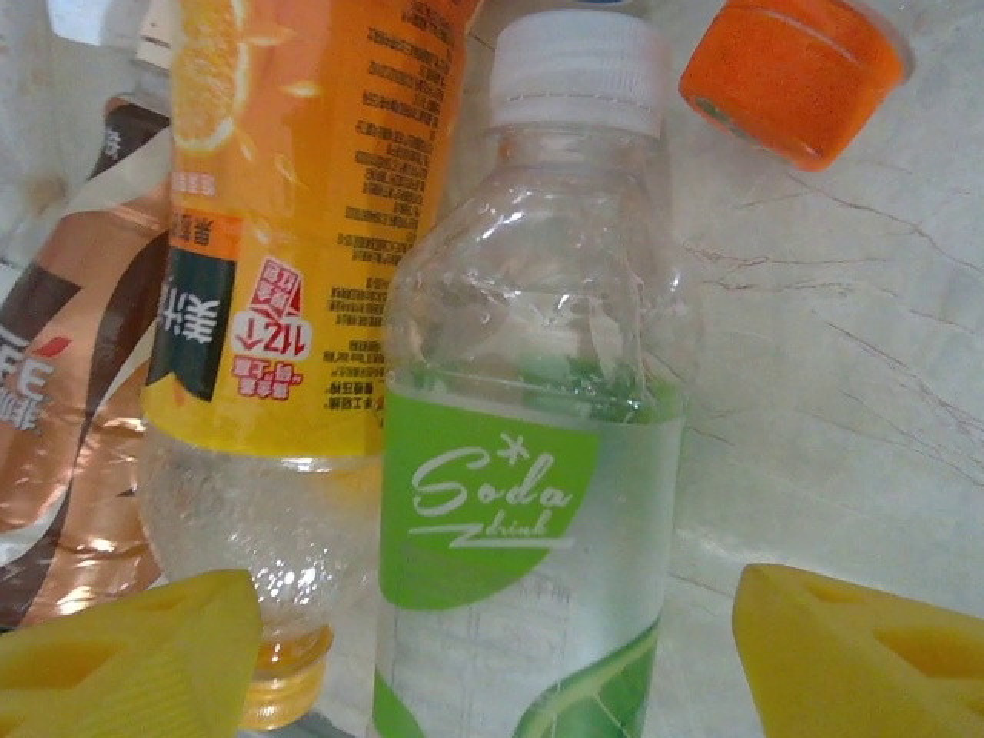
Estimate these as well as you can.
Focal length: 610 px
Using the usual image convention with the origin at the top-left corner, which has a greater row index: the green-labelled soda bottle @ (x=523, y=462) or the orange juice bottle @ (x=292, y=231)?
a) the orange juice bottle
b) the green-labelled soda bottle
b
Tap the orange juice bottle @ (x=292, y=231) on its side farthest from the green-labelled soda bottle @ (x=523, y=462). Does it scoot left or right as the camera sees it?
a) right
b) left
a
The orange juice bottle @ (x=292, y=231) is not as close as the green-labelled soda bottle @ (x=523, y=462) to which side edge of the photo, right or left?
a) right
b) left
a
